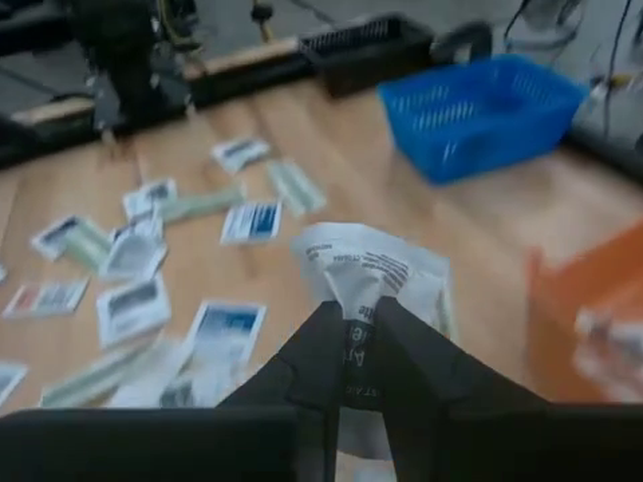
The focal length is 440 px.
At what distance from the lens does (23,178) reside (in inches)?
19.72

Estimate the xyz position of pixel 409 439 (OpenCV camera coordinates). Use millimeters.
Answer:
(16, 36, 78)

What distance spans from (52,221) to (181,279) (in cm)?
18.2

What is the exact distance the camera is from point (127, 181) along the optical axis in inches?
18.29

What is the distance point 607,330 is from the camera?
0.259m

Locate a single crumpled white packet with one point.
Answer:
(365, 273)

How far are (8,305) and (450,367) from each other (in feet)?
1.281

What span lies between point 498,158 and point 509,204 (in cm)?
5.0

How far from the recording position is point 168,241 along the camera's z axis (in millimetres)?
379

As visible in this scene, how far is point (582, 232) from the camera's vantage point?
0.325m

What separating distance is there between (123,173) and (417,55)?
1.232ft

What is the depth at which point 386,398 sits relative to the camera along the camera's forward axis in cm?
9.3

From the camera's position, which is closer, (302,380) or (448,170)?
(302,380)

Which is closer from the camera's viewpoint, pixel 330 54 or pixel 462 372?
pixel 462 372

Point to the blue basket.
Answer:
[482,113]

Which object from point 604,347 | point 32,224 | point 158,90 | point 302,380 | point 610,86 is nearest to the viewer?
point 302,380

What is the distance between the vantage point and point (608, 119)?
1946mm

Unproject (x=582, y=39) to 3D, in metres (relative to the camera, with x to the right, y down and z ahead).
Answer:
(1.566, -1.212, 2.600)

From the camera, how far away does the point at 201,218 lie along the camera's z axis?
398 millimetres
